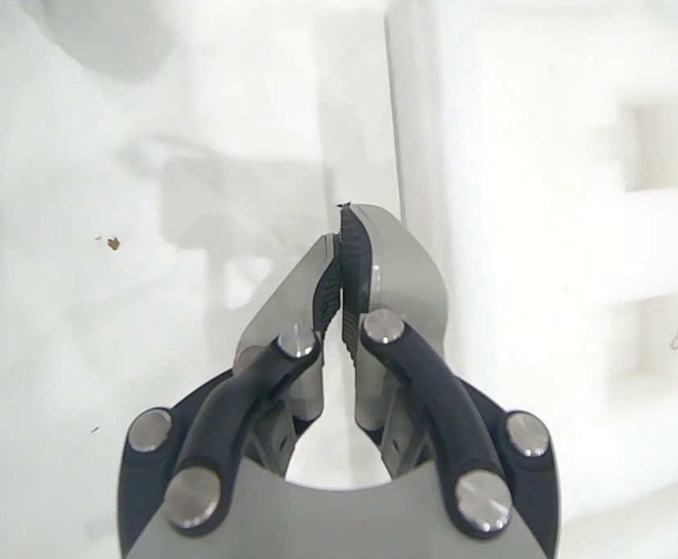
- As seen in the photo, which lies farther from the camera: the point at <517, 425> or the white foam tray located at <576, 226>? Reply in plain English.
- the white foam tray located at <576, 226>
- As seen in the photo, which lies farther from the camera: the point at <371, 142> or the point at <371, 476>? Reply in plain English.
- the point at <371, 476>
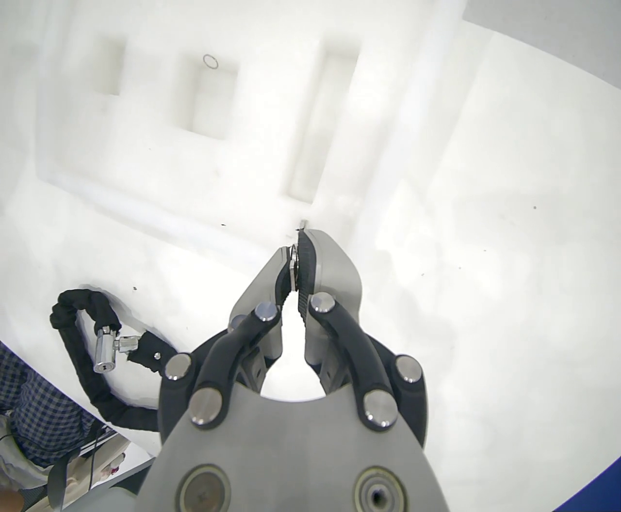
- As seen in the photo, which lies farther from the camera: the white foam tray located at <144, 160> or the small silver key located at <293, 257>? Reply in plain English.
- the white foam tray
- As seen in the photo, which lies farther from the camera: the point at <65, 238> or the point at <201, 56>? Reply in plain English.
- the point at <65, 238>
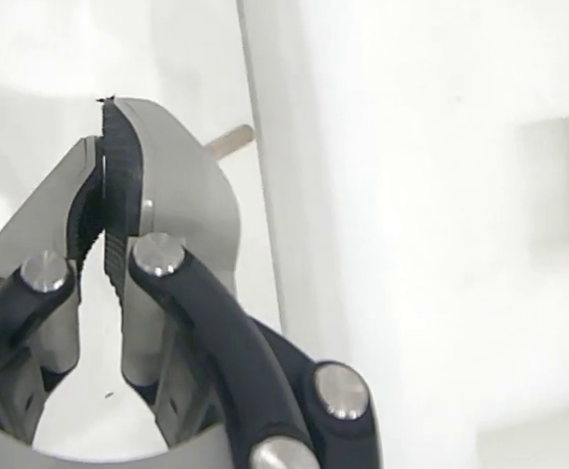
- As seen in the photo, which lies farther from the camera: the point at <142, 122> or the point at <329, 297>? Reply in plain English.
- the point at <329, 297>
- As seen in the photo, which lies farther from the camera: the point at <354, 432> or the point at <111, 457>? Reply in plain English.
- the point at <111, 457>
